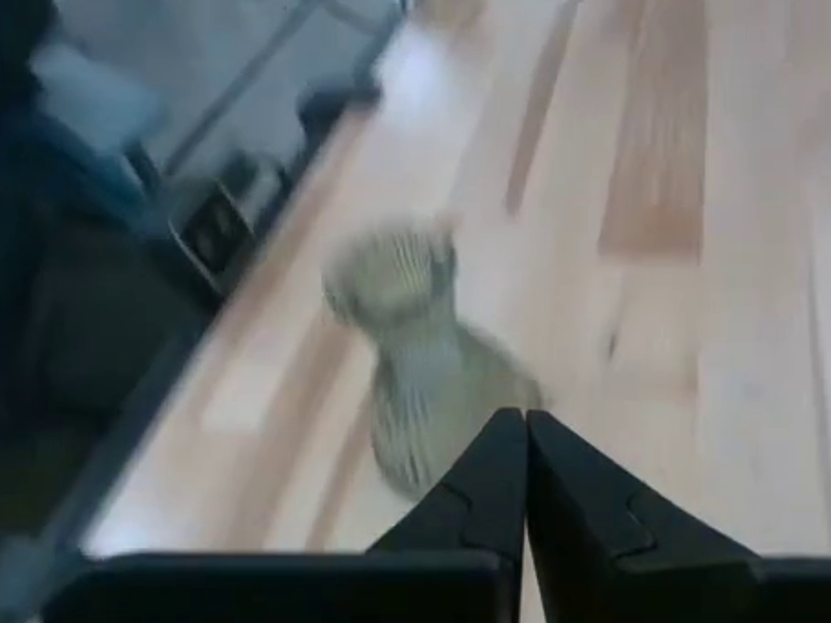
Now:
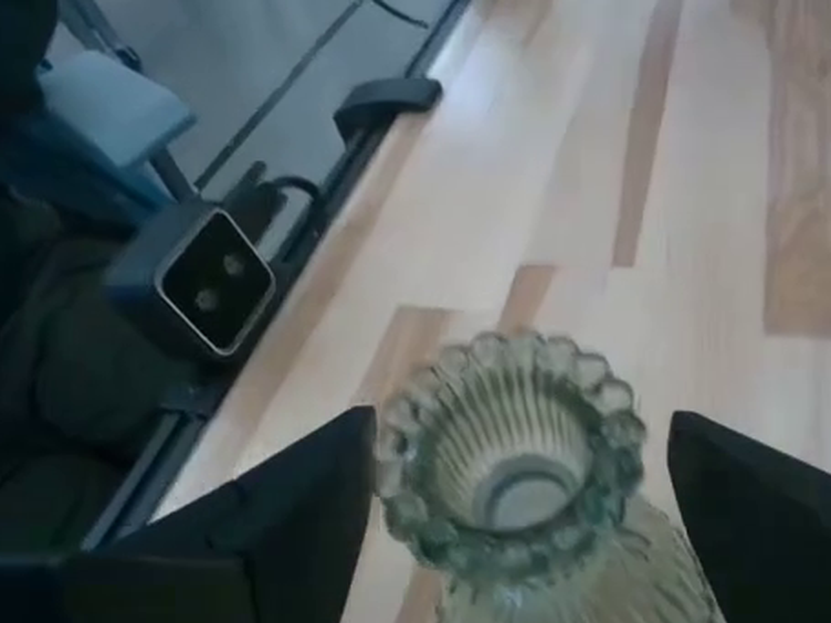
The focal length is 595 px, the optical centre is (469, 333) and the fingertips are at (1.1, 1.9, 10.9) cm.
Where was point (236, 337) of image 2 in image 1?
[223, 279]
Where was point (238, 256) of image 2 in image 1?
[228, 219]
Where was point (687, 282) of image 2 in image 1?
[551, 226]
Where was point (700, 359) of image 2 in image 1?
[553, 279]
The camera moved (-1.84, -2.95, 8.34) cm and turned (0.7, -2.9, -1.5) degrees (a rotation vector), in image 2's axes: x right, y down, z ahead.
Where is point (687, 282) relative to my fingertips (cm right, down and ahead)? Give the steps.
Same point in image 1: (551, 226)
Lens distortion: small
Corrected for the turn = (551, 226) rotated by (-0.7, 2.9, 1.5) degrees = (584, 235)
Parallax in x = 584 - 687 = -103 px
Pixels from centre = 584 - 469 = 115 px
Depth = (focal length * move right - pixels from centre * move ahead) / parallax = (595 * (-1.84) - 115 * 8.34) / (-103) = (-1094.8 - 959.1) / (-103) = -2053.9 / (-103) = 19.9 cm
Right of the camera = (x - centre x) * depth / focal length = (687 - 469) * 19.9 / 595 = 7.3 cm
Down from the camera = (y - centre y) * depth / focal length = (282 - 333) * 19.9 / 595 = -1.7 cm
Offset = (right, down, depth) - fingertips = (7.3, -1.7, 19.9) - (1.1, 1.9, 10.9) = (6.2, -3.6, 9.0) cm
Between the fingers? no
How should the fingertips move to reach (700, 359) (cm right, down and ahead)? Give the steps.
Same point in image 1: (553, 279)
Lens distortion: small
Corrected for the turn = (553, 279) rotated by (-0.7, 2.9, 1.5) degrees = (585, 289)
Parallax in x = 585 - 700 = -115 px
Pixels from centre = 585 - 469 = 116 px
Depth = (focal length * move right - pixels from centre * move ahead) / parallax = (595 * (-1.84) - 116 * 8.34) / (-115) = (-1094.8 - 967.44) / (-115) = -2062.24 / (-115) = 17.9 cm
Right of the camera = (x - centre x) * depth / focal length = (700 - 469) * 17.9 / 595 = 6.9 cm
Down from the camera = (y - centre y) * depth / focal length = (359 - 333) * 17.9 / 595 = 0.8 cm
Offset = (right, down, depth) - fingertips = (6.9, 0.8, 17.9) - (1.1, 1.9, 10.9) = (5.8, -1.1, 7.0) cm
Between the fingers? no
